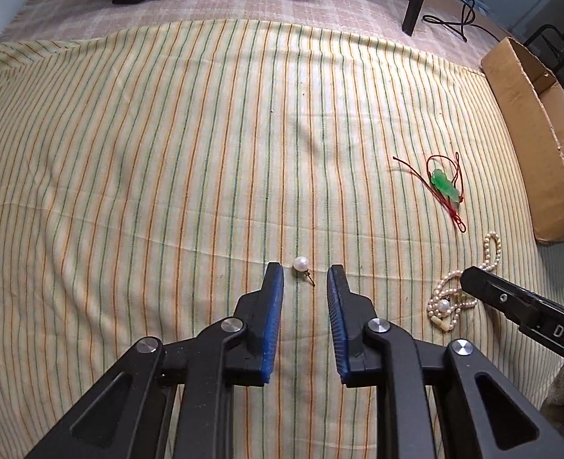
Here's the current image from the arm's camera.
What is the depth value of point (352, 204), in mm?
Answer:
around 168 millimeters
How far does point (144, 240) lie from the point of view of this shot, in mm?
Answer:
around 140 millimeters
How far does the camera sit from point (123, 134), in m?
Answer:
around 0.149 meters
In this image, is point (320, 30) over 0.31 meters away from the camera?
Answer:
no
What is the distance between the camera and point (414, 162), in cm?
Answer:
around 18.4 centimeters
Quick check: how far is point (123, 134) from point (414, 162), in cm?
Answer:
around 20.4 centimeters
